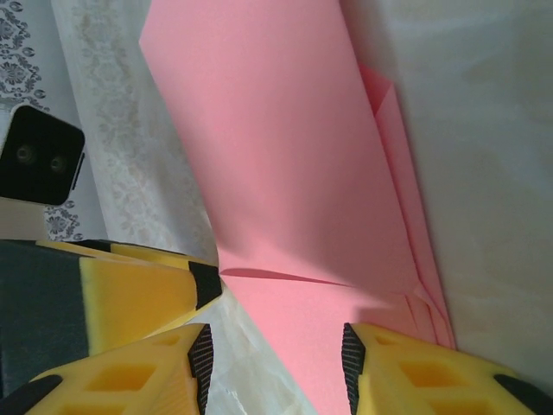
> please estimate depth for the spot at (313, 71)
8.8cm
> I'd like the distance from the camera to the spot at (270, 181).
11.6cm
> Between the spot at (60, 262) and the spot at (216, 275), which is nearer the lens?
the spot at (60, 262)
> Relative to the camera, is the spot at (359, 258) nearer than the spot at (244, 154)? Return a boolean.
true
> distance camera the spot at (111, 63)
26.7cm
